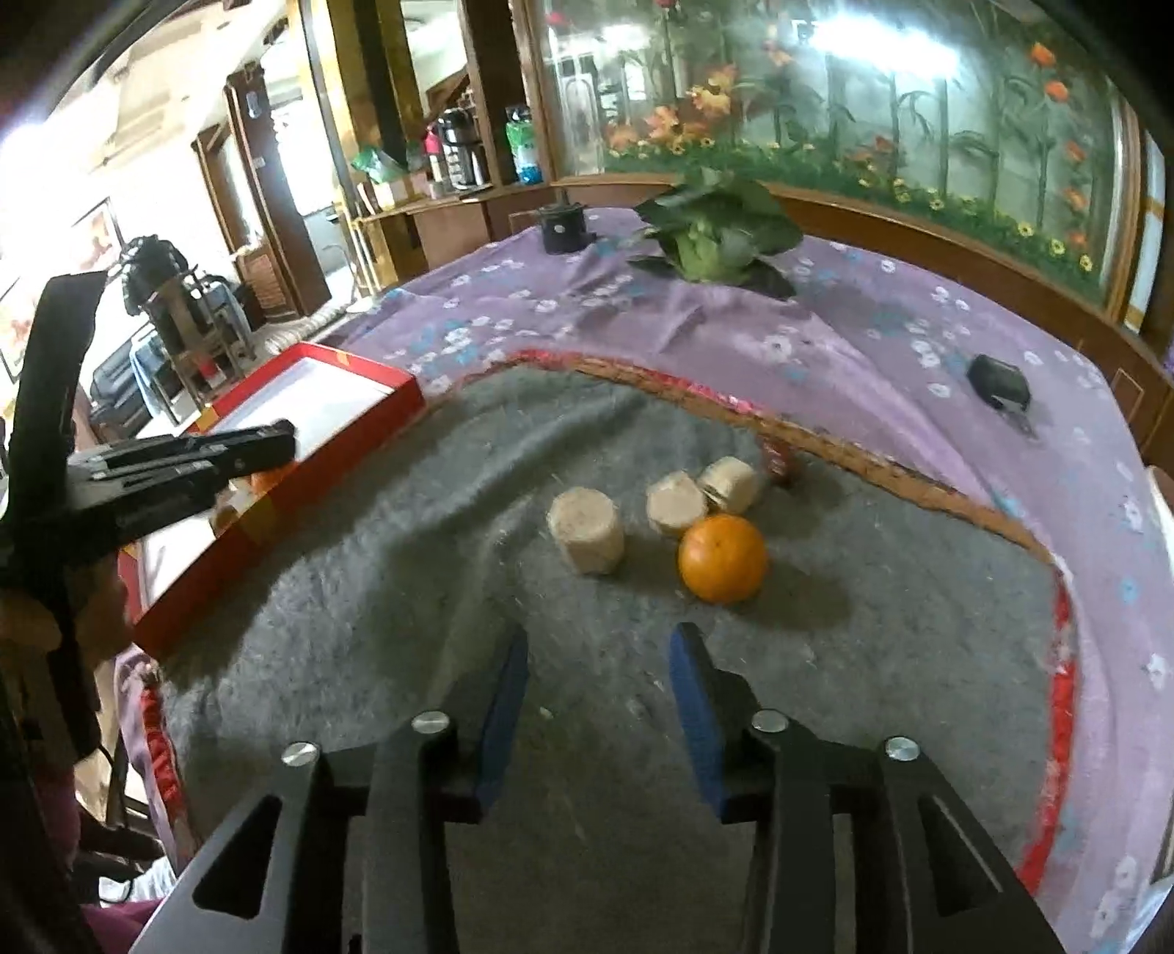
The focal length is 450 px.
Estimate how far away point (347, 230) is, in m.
1.663
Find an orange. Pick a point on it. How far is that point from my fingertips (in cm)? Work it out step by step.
Where the fingertips would meet: pixel (595, 646), depth ≈ 12.9 cm
Orange: pixel (723, 551), depth ≈ 15.8 cm
Forward = object depth − fingertip depth = 15.8 − 12.9 = 2.9 cm
Right of the fingertips ≈ 4.6 cm
Down from the fingertips ≈ -2.6 cm
Total distance = √(forward² + right² + down²) = √(2.9² + 4.6² + (-2.6)²) = 6.0 cm
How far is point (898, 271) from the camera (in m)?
0.403
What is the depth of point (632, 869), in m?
0.113
